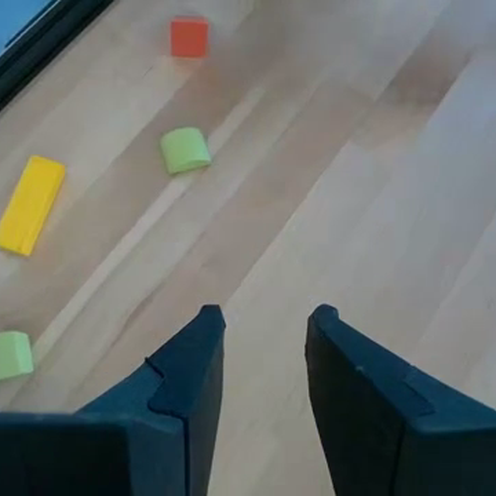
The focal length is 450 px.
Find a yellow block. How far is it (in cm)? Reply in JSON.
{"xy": [21, 222], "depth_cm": 33.3}
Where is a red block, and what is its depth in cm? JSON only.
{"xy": [189, 28], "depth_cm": 37.3}
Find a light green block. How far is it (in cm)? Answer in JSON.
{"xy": [0, 352], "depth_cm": 29.4}
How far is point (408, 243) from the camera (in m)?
0.37
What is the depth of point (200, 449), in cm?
7.4
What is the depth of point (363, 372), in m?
0.07
